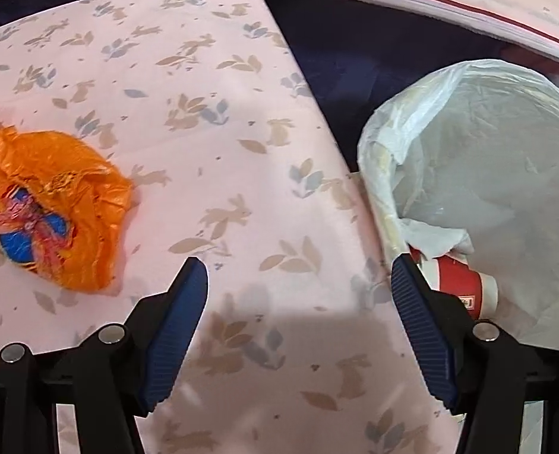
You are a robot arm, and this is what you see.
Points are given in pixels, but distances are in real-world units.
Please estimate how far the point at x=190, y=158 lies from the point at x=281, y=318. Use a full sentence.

The distance from the point at x=190, y=158 to the point at x=281, y=318 is 11.4 centimetres.

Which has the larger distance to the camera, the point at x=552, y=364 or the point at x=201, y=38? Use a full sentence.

Seen from the camera, of the point at x=552, y=364 and the point at x=201, y=38 the further one is the point at x=201, y=38.

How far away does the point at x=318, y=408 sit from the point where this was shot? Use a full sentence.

From the viewpoint of this photo, the point at x=318, y=408 is 17.3 centimetres away.

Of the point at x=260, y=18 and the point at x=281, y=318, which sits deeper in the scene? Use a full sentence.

Of the pair the point at x=260, y=18 and the point at x=281, y=318, the one farther out is the point at x=260, y=18.

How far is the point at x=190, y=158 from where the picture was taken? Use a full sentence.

The point at x=190, y=158 is at a depth of 22.6 centimetres.

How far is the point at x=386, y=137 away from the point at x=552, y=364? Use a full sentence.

The Euclidean distance from the point at x=386, y=137 to the point at x=552, y=364 measures 17.6 centimetres.

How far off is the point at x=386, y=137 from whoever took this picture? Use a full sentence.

From the viewpoint of this photo, the point at x=386, y=137 is 21.6 centimetres away.

